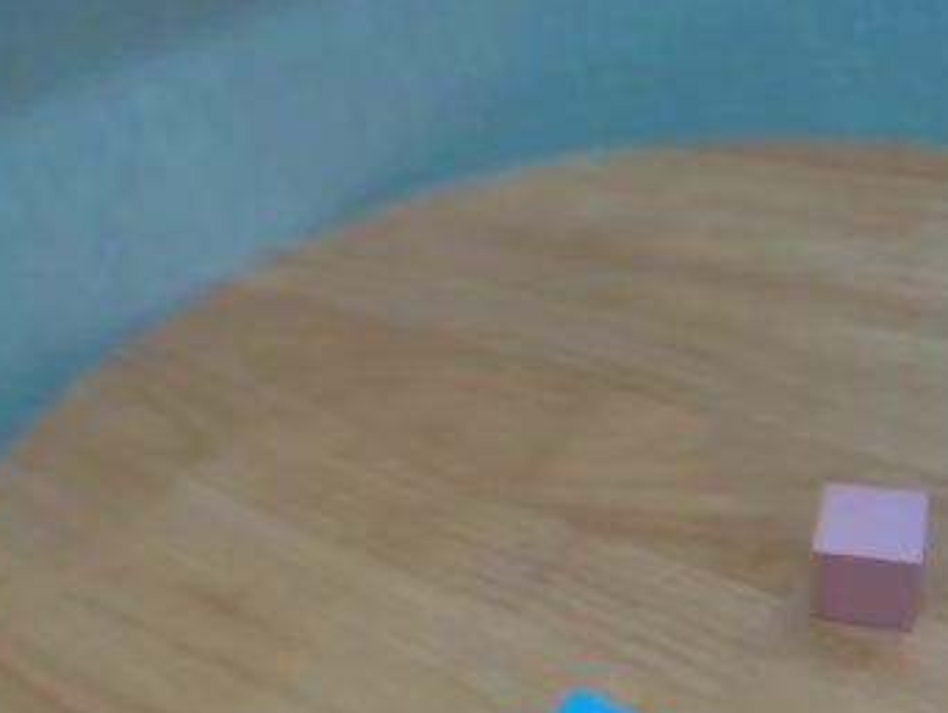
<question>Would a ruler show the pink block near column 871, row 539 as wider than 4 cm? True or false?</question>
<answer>false</answer>
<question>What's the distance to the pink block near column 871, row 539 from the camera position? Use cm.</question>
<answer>31.6 cm</answer>
